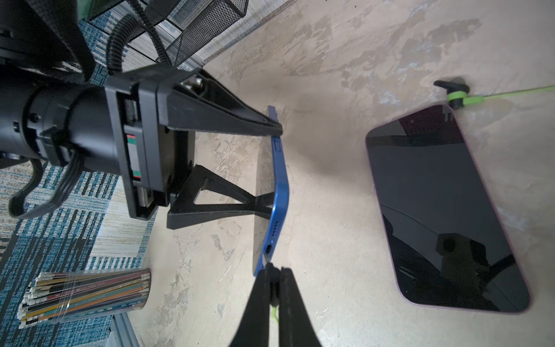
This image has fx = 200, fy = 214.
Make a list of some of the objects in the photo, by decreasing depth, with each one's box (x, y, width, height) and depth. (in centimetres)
- stack of magazines: [17, 269, 134, 59], 35.1 cm
- green earphone: [434, 80, 121, 29], 16.5 cm

